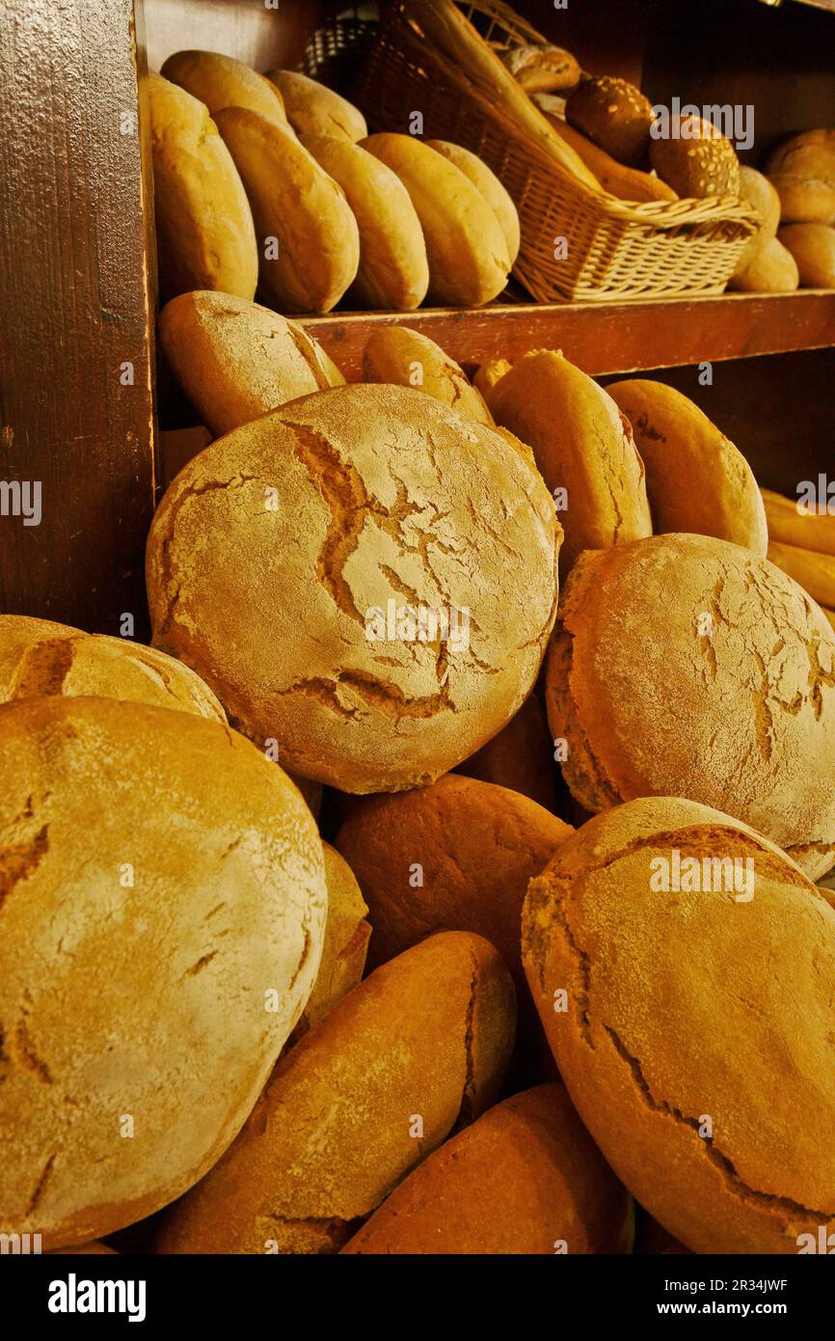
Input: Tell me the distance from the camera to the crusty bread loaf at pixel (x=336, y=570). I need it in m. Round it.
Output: Close to 0.86 m.
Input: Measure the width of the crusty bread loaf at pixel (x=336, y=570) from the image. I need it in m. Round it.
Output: Around 0.27 m across.
